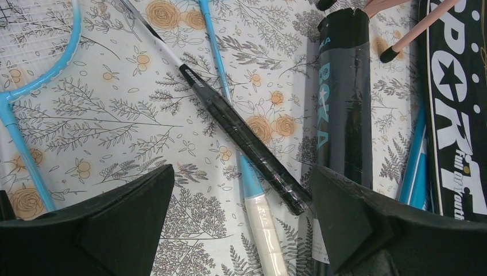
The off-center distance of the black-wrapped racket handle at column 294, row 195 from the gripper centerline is 5.6 cm to the right.
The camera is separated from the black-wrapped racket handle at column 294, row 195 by 26.7 cm.
